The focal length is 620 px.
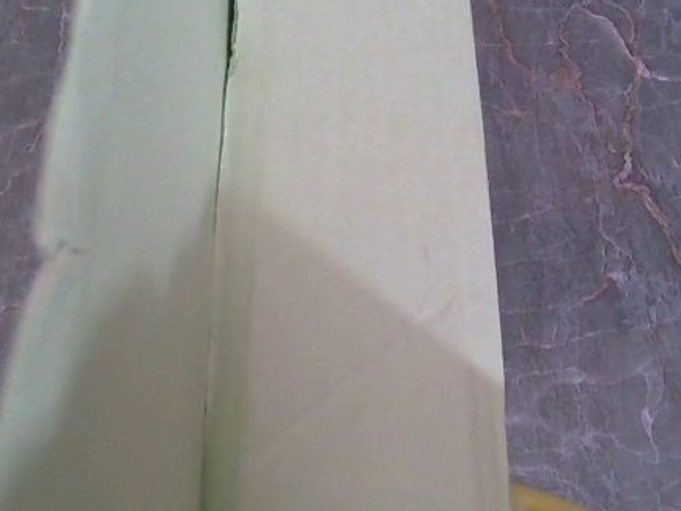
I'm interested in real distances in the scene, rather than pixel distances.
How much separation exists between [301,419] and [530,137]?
17.0 cm

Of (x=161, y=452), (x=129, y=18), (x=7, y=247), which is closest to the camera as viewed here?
(x=161, y=452)

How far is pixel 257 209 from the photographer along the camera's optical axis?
3.01 inches

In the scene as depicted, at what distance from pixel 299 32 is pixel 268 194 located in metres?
0.028

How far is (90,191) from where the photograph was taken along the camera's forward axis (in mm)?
72

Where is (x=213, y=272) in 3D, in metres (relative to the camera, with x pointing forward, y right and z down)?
(0.073, -0.015, 0.002)

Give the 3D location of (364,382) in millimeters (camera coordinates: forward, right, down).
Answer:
(69, 3, 14)

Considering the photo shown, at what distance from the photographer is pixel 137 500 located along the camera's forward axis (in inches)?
2.34

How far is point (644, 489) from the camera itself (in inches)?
6.25

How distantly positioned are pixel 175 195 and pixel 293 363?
0.082 feet

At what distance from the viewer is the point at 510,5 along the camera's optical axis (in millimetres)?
238

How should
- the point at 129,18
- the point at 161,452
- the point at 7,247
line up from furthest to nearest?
the point at 7,247 > the point at 129,18 > the point at 161,452

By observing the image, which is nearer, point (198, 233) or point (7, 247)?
point (198, 233)

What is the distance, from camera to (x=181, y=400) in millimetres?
65

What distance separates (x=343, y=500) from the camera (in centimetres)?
6.4

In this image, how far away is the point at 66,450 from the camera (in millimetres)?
60

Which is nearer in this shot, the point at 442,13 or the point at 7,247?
the point at 442,13

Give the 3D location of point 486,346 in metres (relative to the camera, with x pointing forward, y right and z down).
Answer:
(0.074, 0.018, 0.011)

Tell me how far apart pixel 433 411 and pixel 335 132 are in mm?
39

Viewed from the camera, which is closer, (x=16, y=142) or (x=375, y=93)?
(x=375, y=93)

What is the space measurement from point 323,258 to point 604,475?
0.127 m

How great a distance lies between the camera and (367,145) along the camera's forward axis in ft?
0.275

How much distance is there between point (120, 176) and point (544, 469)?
0.138 m
